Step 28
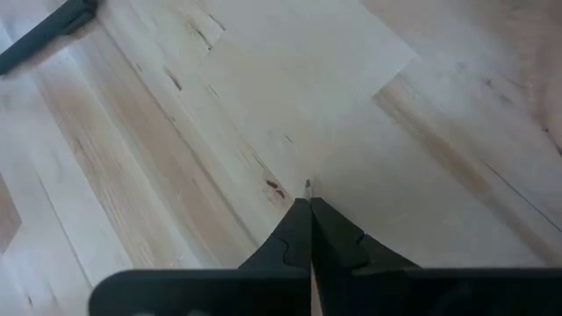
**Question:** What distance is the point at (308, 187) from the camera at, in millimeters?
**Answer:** 99 mm from the camera.

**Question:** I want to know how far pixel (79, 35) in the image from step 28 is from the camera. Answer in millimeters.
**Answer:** The camera is 141 mm from pixel (79, 35) in the image from step 28.

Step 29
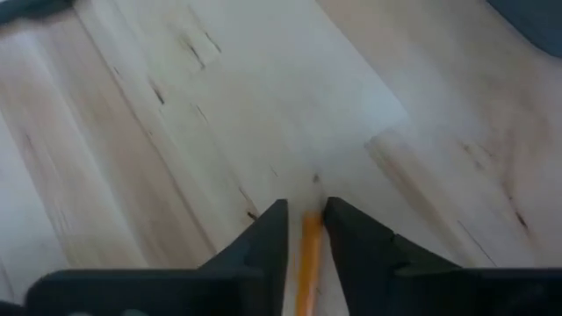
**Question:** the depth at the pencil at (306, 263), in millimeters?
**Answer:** Close to 99 mm.

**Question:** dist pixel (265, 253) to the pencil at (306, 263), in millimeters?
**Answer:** My estimate is 39 mm.

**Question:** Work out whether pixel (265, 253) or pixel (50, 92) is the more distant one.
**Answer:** Pixel (50, 92), it's more distant.

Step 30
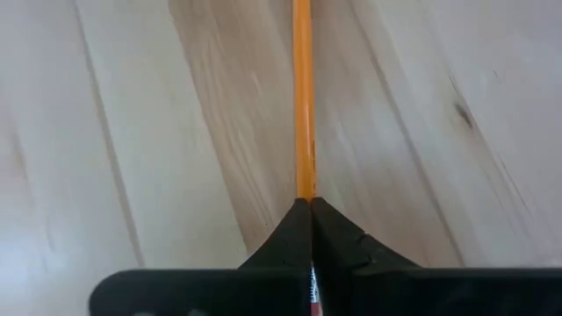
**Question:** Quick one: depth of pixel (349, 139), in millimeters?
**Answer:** Depth: 107 mm.

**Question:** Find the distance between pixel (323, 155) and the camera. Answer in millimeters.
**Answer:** Depth: 107 mm.

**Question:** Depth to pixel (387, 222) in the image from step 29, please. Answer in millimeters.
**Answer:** It's roughly 92 mm from the lens.

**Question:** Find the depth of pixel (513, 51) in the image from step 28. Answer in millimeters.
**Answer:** About 74 mm from the camera.

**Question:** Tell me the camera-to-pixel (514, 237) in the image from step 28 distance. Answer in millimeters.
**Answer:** Its depth is about 76 mm.

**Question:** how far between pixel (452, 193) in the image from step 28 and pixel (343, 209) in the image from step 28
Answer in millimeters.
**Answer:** Roughly 32 mm in a straight line.

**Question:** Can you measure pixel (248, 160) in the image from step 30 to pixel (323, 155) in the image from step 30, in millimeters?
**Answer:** Estimated: 28 mm.

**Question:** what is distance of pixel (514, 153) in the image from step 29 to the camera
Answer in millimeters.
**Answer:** Around 83 mm.

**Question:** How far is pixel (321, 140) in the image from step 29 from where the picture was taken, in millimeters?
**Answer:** That's 98 mm.

